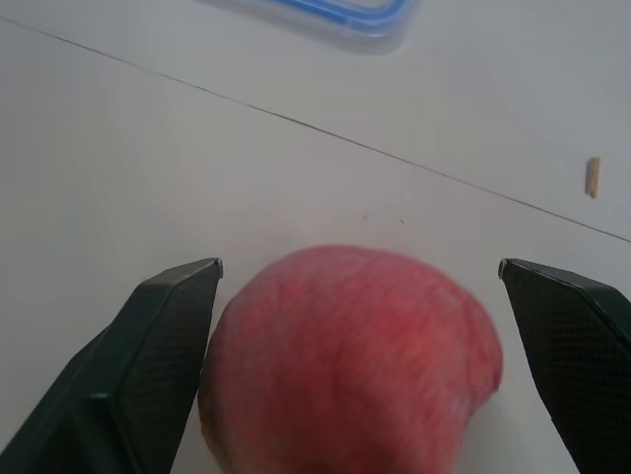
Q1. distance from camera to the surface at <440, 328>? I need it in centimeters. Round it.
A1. ~8cm

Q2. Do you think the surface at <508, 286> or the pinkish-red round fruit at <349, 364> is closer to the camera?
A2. The pinkish-red round fruit at <349, 364>

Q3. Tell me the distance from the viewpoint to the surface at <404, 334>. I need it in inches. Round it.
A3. ~3in

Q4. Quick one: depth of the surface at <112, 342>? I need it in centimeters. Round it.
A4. ~6cm

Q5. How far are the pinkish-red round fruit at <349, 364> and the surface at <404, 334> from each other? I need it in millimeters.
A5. ~12mm

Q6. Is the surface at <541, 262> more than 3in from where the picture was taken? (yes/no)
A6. Yes

